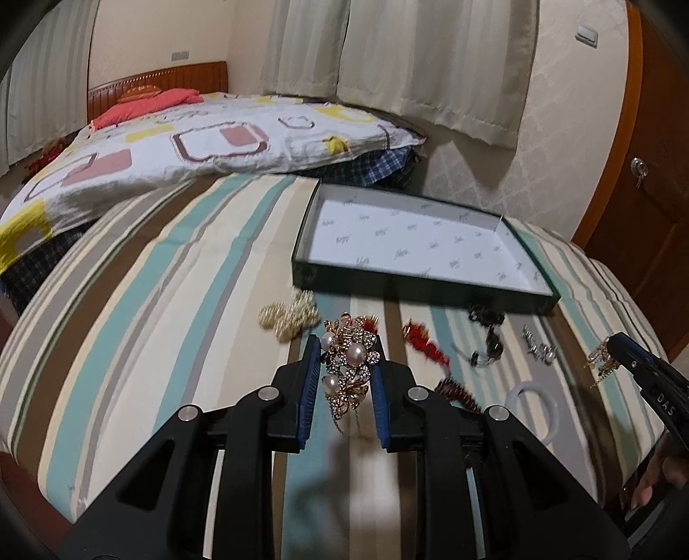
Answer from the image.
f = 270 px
I'm checking: the point at (206, 100) further than 1.1 m from the camera? -> yep
For the log: distance between the point at (135, 174) and the point at (549, 157) (metres)? Roughly is fine. Just the number. -> 1.22
How far is the point at (530, 306) from where the picture was taken (metres)? Roughly is fine. Just the number. -> 0.27
depth of the point at (135, 174)
I need it in metres. Roughly is fine. Just the number. -> 0.40
quick q: the point at (284, 297) under 0.1 m from the cam? -> nope
Find the depth of the point at (231, 77). I need it in metres. Roughly is fine. Just the number. -> 1.85
What is the true 3D distance from the point at (231, 77) to the point at (339, 398) (metres)? Roughly is fine. Just the number. -> 2.87
Relative to the point at (339, 398), how far back does the point at (549, 157) sit (metres)? Roughly is fine. Just the number. -> 0.55
